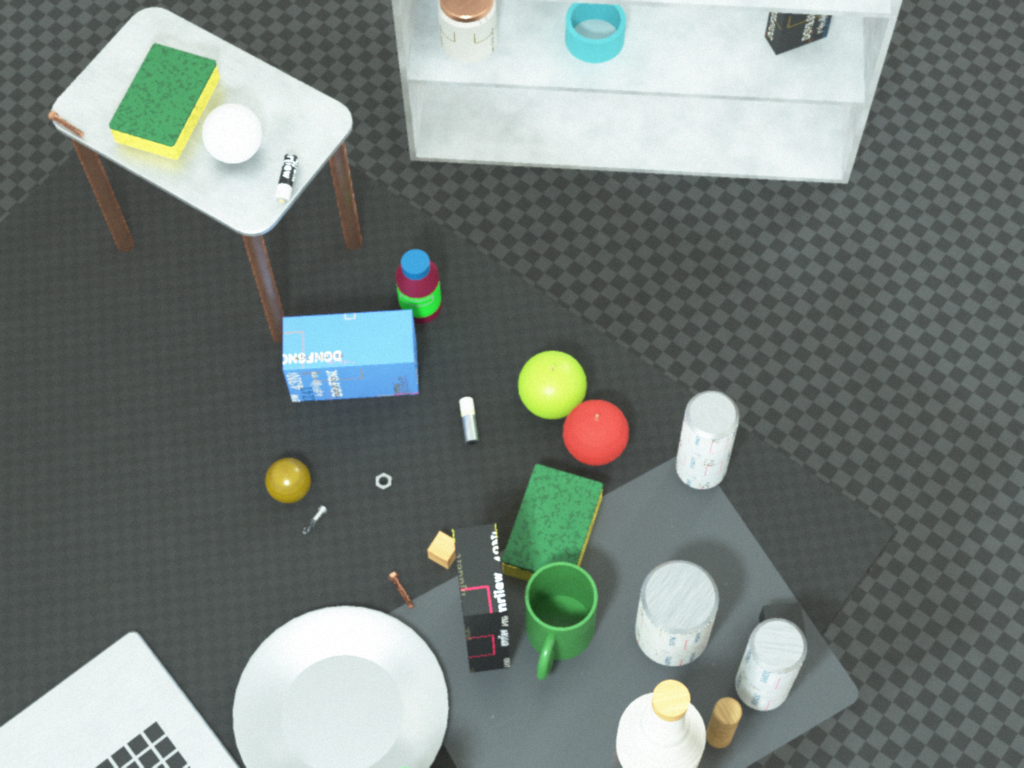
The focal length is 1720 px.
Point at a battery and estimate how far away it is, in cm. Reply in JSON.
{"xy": [469, 421], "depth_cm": 181.4}
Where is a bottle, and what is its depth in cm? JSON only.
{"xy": [660, 731], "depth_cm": 142.5}
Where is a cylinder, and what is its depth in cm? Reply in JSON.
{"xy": [723, 722], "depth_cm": 159.2}
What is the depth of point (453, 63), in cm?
262.3
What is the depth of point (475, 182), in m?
2.79
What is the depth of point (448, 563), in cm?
174.5
